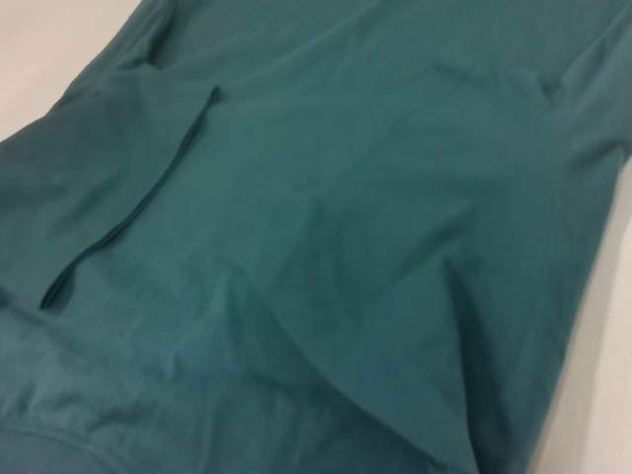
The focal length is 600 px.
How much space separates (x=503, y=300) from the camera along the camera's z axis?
324 mm

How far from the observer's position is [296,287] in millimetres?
352

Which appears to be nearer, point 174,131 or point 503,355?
point 503,355

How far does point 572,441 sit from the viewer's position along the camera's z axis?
0.292m

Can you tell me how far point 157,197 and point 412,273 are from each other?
20.1 cm

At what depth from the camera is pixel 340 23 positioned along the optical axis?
17.95 inches

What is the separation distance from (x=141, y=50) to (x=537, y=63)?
325mm

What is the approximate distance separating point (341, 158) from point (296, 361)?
141 millimetres

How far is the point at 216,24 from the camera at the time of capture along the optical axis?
512mm

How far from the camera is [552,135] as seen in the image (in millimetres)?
360

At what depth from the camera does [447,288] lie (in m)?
0.330

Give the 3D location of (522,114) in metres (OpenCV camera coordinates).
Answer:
(0.125, -0.077, 0.375)

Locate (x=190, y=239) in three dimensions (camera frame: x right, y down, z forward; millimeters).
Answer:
(-89, 1, 402)

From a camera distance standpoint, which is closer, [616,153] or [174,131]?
[616,153]

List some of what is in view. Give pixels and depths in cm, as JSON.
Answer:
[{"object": "cloth", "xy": [336, 197], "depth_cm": 37.8}]

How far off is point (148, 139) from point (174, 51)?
9.5cm

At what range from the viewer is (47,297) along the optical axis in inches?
16.35
